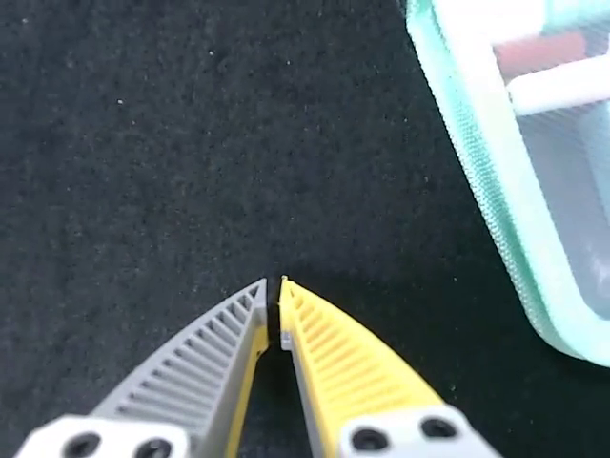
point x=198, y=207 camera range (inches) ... 5.3
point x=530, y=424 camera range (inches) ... 5.2
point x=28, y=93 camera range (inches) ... 5.4
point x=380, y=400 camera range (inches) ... 3.2
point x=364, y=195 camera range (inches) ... 5.4
